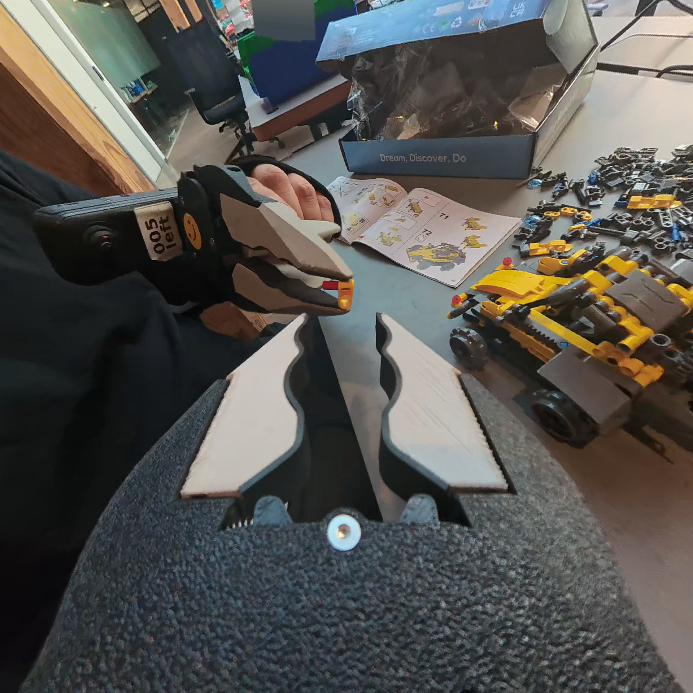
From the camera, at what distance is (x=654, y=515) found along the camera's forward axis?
0.173 meters

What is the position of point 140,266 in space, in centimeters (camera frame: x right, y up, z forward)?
(-14.6, 5.7, 20.6)

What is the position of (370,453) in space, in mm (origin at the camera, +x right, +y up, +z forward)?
(20, -91, 247)

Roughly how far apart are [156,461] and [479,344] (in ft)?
0.745

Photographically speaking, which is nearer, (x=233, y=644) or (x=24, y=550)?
(x=233, y=644)

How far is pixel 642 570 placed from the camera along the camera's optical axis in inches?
6.37

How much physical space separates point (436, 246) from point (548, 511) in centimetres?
35.4

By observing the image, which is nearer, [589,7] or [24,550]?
[24,550]

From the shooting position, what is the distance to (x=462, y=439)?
74mm

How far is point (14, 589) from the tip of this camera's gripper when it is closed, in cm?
27.3

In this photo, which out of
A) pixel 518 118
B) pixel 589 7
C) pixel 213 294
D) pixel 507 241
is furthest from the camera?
pixel 589 7

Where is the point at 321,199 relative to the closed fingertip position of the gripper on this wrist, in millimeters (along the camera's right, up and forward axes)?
(-20, 106, 85)

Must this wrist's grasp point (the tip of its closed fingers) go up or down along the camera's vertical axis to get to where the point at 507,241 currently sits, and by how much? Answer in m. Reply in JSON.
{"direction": "up", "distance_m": 0.108}

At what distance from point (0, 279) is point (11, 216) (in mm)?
74

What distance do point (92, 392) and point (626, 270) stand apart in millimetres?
398

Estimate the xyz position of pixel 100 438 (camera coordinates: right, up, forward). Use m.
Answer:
(-0.204, -0.076, 0.242)

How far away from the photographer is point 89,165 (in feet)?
2.275

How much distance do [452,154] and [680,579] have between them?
0.477m

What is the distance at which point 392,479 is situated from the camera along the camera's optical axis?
0.075 metres

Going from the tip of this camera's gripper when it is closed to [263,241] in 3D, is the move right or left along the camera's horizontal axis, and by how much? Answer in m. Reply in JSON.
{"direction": "left", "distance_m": 0.047}

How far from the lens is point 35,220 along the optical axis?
0.523ft

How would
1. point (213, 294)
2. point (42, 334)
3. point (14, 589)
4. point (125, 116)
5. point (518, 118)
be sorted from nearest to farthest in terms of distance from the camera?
1. point (14, 589)
2. point (42, 334)
3. point (518, 118)
4. point (213, 294)
5. point (125, 116)

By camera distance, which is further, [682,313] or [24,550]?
[24,550]

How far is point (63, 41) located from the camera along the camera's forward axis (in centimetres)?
317.4

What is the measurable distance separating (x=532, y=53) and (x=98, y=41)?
6259 millimetres

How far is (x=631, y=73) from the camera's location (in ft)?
1.512

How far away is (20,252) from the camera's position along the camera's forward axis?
9.93 inches
